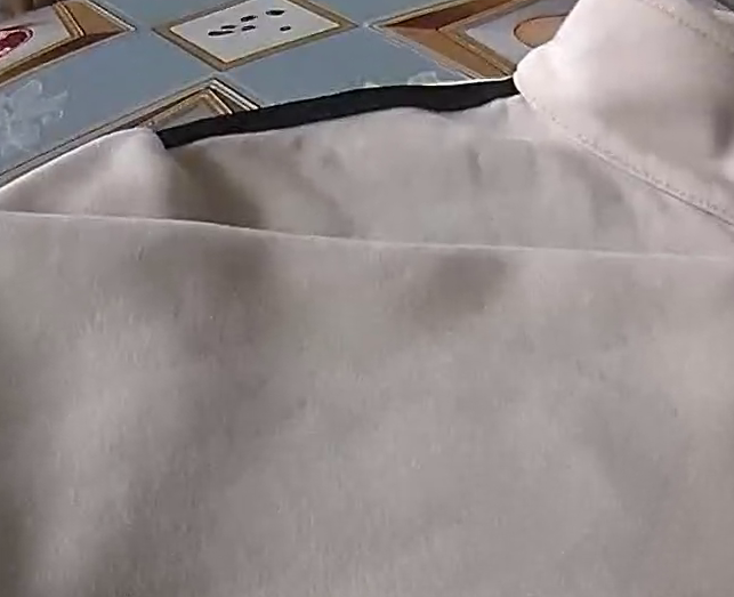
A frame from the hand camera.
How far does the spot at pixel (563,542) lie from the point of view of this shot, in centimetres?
11.5cm
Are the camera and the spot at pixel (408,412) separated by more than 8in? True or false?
false
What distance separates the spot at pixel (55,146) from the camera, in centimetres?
23.5cm
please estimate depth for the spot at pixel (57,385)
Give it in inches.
5.3in
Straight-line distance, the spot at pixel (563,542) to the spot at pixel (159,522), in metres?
0.073m
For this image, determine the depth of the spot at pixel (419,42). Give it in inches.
11.2in
